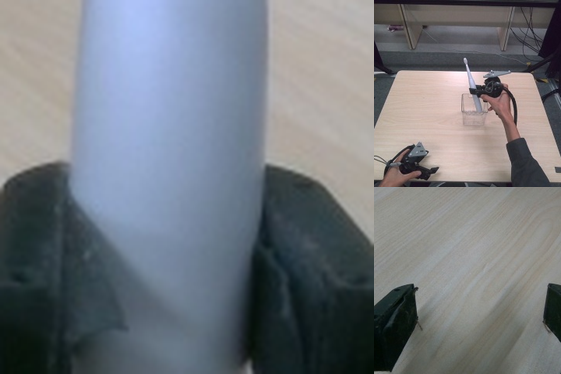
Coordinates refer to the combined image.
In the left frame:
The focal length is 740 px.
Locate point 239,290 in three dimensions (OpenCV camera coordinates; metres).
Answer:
(0.006, 0.012, 0.090)

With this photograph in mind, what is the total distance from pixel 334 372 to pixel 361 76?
12.61 inches

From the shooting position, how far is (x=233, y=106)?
85 millimetres

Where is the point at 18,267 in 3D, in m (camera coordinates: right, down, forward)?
(-0.017, 0.008, 0.073)

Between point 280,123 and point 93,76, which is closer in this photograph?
point 93,76

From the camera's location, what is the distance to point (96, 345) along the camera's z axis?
8.8 centimetres

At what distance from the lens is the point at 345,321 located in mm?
75

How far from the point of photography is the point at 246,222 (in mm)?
90

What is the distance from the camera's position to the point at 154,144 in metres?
0.083

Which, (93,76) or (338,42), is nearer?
(93,76)

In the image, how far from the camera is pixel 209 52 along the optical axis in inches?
3.27

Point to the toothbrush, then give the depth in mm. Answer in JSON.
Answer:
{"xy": [168, 123], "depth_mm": 83}

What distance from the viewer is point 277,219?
3.54 inches

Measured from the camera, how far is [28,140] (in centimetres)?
36.4
